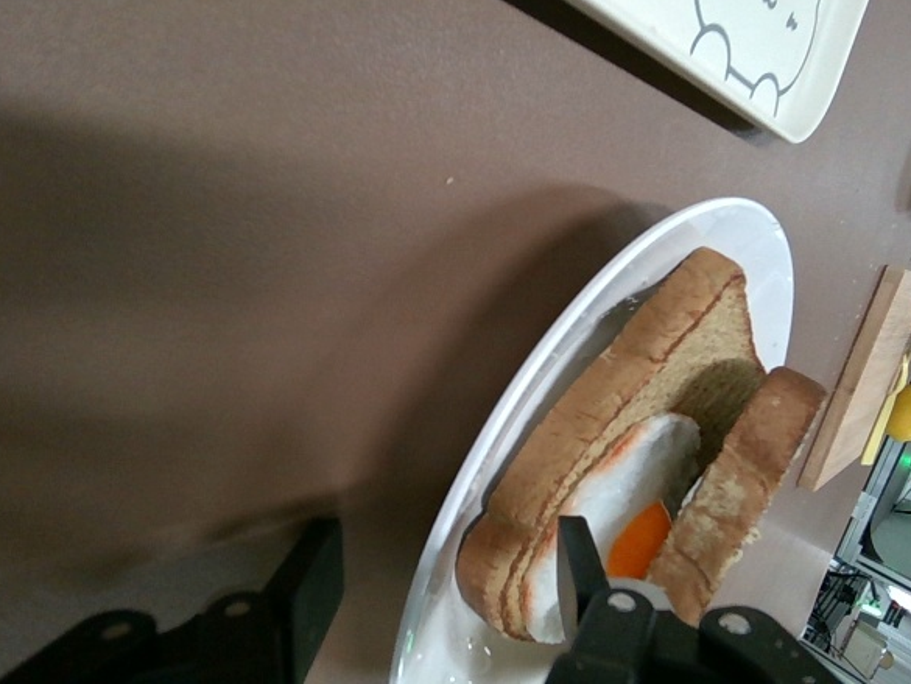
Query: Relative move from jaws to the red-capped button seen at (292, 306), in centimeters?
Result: No red-capped button in this image
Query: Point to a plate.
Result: (443, 630)
